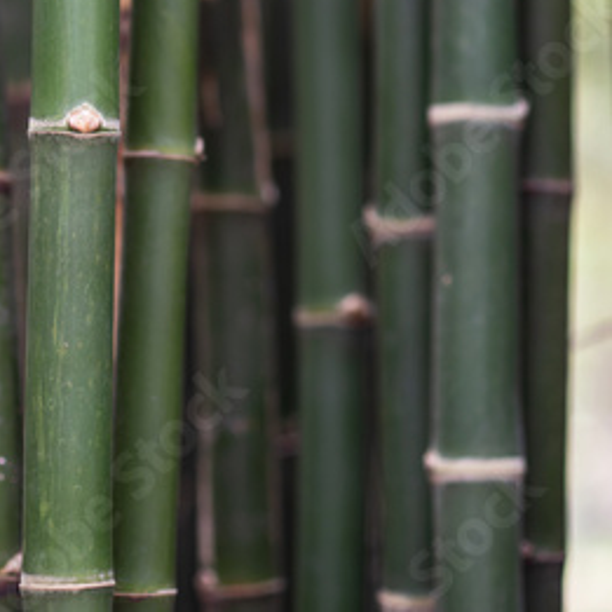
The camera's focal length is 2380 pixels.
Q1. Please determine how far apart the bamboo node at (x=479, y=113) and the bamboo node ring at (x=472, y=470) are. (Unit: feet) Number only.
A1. 0.6

